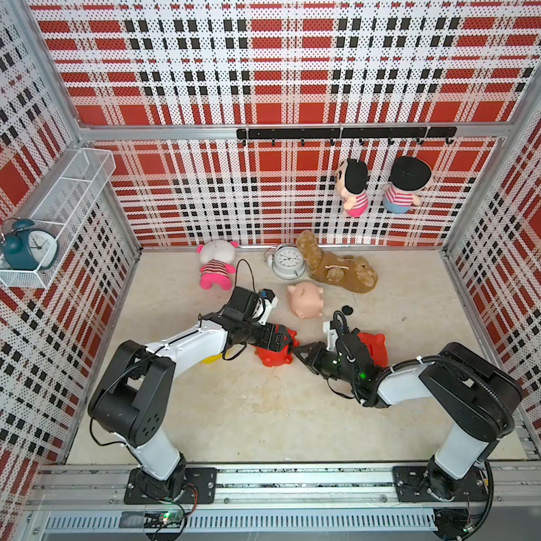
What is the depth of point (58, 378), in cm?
84.7
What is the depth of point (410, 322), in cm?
103.5
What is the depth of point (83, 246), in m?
0.971
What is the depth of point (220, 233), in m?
1.255
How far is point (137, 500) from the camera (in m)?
0.729
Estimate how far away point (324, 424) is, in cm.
85.4
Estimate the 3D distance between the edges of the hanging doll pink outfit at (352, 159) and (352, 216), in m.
0.166
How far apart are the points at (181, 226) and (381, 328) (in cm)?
78.2
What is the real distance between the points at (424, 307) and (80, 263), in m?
1.051
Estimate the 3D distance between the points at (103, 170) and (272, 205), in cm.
53.0
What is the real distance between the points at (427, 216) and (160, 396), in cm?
107.3
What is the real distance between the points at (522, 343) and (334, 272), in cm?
54.9
